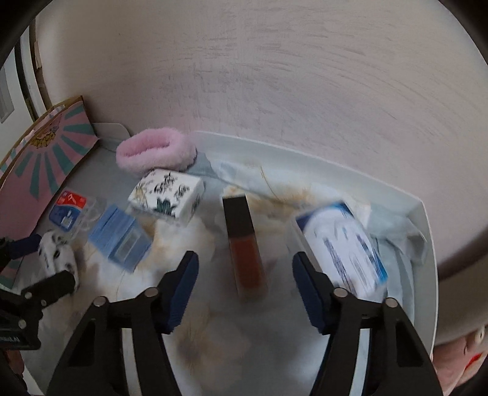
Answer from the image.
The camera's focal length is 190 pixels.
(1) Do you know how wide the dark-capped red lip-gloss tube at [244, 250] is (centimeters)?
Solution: 2.1 centimeters
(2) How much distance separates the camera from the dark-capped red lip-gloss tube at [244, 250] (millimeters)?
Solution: 134 millimeters
